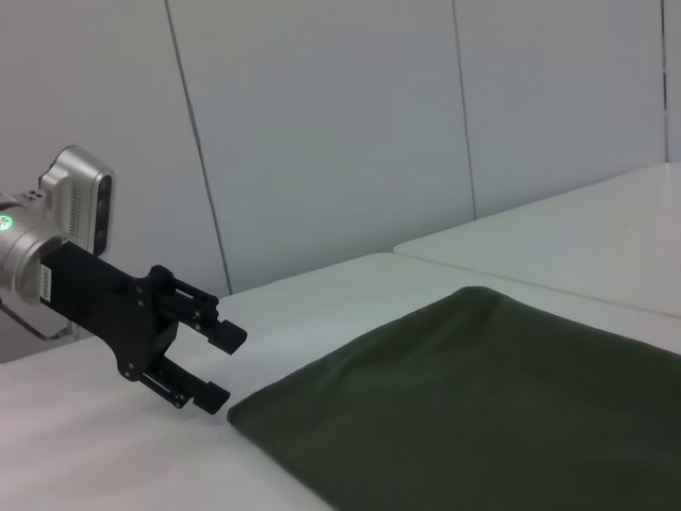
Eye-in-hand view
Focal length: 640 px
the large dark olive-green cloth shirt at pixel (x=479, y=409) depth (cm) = 41.1
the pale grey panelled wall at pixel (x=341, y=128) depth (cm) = 84.0
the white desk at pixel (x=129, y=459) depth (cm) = 43.1
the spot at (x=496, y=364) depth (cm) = 46.4
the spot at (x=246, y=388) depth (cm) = 51.0
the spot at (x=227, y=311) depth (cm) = 71.0
